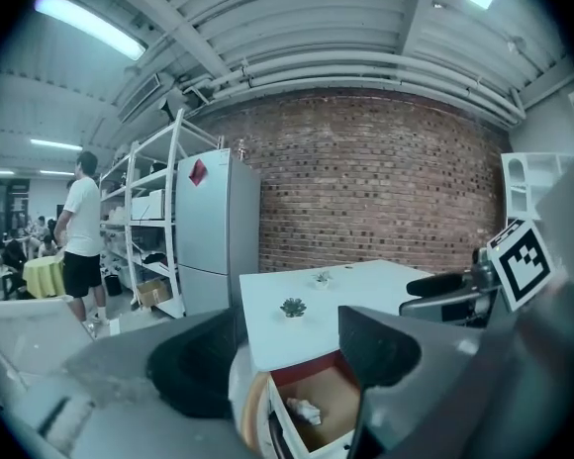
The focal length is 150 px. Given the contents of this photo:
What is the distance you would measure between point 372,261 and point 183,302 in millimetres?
1666

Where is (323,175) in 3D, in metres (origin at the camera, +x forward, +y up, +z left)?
(1.290, 0.489, -0.327)

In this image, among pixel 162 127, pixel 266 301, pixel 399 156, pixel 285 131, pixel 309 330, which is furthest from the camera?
pixel 162 127

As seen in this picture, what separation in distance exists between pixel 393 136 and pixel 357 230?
0.969 metres

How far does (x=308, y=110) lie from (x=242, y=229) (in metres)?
1.333

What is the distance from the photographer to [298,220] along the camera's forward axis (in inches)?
54.27

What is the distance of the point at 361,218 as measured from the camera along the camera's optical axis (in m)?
1.229

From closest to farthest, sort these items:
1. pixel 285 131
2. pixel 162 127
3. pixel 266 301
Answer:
pixel 266 301 < pixel 285 131 < pixel 162 127

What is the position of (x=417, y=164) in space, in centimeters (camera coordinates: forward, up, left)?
(105.1, 59.4, -118.7)

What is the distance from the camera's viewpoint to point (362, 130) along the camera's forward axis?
115.8 cm

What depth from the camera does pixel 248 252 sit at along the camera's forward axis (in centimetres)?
122.9

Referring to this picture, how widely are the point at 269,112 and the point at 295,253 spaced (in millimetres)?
1530

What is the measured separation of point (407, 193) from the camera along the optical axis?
1.103 meters

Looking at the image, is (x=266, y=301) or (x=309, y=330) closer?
(x=309, y=330)

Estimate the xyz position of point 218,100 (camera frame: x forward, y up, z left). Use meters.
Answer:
(1.329, 1.511, 0.795)

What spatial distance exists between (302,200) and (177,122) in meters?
1.301

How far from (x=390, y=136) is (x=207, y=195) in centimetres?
163.1

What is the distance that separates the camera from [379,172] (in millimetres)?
1157

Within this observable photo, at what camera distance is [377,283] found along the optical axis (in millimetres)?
715

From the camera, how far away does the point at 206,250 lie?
3.114ft

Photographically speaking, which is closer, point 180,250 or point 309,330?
point 309,330

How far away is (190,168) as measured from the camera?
94.3 centimetres
